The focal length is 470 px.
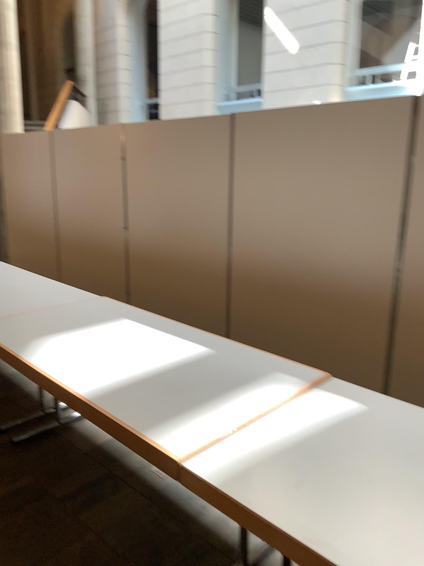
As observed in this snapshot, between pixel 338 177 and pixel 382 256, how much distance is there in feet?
1.74

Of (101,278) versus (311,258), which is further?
(101,278)

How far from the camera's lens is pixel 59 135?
4.70 metres

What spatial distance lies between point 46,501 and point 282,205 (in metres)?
2.14

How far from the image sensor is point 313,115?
110 inches

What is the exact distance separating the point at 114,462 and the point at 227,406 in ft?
3.91

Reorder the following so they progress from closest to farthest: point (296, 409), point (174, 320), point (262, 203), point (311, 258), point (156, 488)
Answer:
point (296, 409), point (156, 488), point (311, 258), point (262, 203), point (174, 320)

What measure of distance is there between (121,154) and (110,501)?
9.42 ft

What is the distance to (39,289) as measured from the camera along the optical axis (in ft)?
10.6

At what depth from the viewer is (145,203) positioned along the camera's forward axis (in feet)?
13.1

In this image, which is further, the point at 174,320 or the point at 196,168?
the point at 174,320

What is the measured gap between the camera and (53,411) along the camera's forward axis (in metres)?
3.06

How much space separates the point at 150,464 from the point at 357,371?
173 cm

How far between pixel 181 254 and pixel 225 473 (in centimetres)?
259

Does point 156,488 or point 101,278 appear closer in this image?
point 156,488

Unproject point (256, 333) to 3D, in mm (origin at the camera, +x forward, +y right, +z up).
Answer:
(3361, 322, -408)

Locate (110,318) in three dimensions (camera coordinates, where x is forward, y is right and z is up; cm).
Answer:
(264, -57, -23)

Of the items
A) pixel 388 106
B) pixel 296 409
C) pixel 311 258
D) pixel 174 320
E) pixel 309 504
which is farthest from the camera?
pixel 174 320

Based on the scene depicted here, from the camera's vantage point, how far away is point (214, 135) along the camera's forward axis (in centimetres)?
337

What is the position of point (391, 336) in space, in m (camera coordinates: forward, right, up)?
(2.68, 1.02, -0.34)

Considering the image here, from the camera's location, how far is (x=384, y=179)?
8.40ft

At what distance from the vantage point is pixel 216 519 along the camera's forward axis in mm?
2113

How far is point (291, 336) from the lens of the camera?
3.15 m
